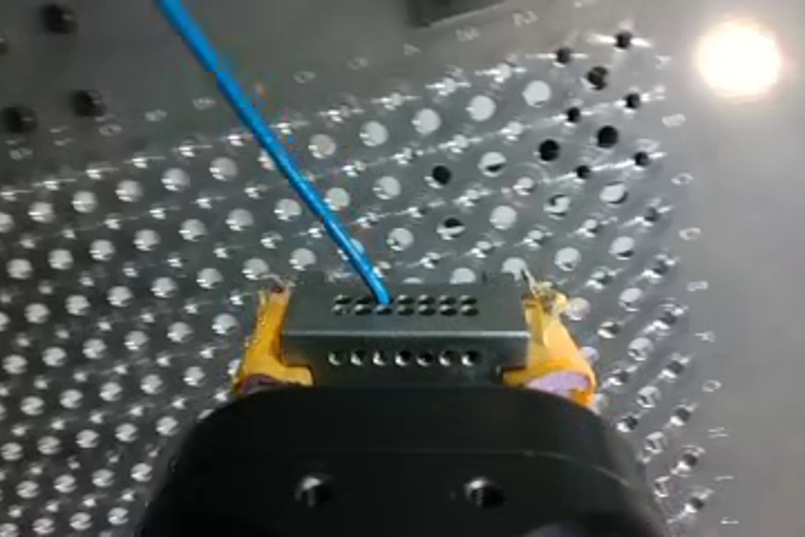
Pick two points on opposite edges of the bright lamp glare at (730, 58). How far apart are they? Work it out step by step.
Actual size ≈ 2.9 cm
Opposite edges: (696, 58), (781, 58)
Size in pixels = 781 - 696 = 85 px
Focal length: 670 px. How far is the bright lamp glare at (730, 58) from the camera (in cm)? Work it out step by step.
Distance = focal length · actual size / size in pixels = 670 · 2.9 / 85 = 22.9 cm
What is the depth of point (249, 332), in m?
0.276
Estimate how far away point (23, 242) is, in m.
0.278
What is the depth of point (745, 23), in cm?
23.9
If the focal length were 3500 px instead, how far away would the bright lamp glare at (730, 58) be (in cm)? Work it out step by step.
Distance = focal length · actual size / size in pixels = 3500 · 2.9 / 85 = 119.4 cm
